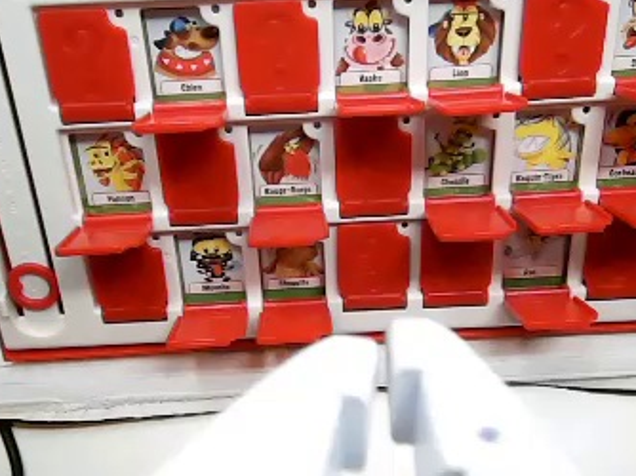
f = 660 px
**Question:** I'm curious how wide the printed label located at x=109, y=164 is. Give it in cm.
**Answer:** roughly 2.5 centimetres

